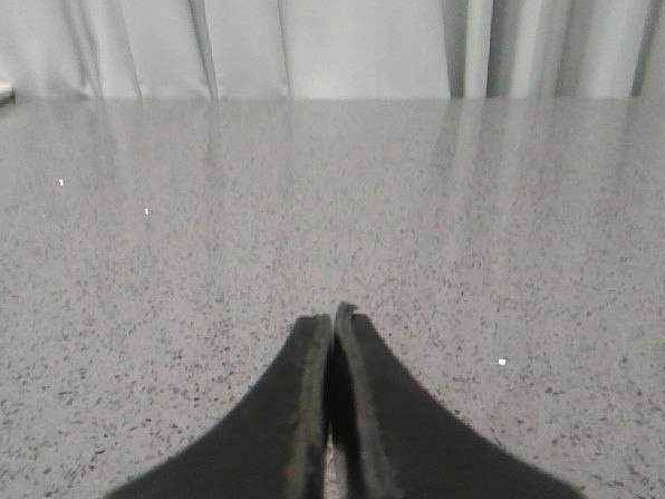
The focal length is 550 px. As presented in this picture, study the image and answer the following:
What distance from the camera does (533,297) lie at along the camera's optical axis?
0.899 feet

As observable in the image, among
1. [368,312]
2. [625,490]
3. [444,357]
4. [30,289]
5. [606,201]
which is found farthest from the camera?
[606,201]

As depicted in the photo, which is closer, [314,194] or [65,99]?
[314,194]

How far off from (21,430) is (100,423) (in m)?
0.028

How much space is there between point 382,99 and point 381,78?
0.082 ft

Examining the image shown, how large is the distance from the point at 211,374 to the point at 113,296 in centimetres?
8.5

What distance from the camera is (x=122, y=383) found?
8.73 inches

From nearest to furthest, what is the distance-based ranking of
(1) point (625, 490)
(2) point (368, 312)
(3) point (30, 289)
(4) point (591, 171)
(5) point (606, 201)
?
(1) point (625, 490)
(2) point (368, 312)
(3) point (30, 289)
(5) point (606, 201)
(4) point (591, 171)

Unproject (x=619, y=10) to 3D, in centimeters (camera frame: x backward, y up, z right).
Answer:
(-61.6, 27.1, 32.6)

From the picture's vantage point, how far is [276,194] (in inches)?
15.56

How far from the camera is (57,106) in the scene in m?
0.638

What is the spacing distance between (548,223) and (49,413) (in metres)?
0.290

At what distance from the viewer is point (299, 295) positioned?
27.7cm

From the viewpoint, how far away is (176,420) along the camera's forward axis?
0.204 m

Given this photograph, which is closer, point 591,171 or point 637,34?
point 591,171

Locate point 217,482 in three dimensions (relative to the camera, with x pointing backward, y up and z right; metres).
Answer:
(-0.062, -0.026, -0.013)

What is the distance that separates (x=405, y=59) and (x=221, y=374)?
0.514 m

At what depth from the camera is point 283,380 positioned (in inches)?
3.57

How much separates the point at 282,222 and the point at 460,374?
6.61 inches

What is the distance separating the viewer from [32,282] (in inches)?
11.39

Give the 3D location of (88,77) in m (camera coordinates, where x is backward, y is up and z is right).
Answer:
(-0.671, 0.212, -0.301)

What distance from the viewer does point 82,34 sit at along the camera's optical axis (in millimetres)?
652

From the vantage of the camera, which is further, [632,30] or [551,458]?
[632,30]
